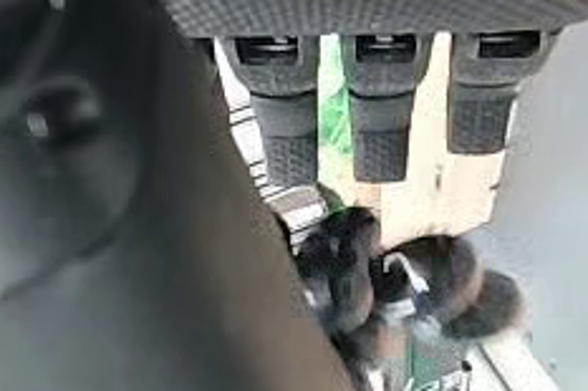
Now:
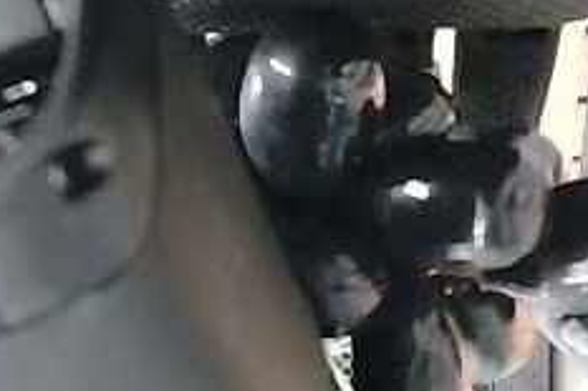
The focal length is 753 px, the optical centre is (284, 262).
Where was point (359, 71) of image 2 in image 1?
moved
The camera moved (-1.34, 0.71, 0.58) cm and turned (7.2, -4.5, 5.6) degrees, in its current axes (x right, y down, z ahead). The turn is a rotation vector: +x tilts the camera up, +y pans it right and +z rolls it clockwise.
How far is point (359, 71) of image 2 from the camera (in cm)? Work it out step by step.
In image 1: it moved, so can't triangulate
Estimated depth ≈ 9.0 cm
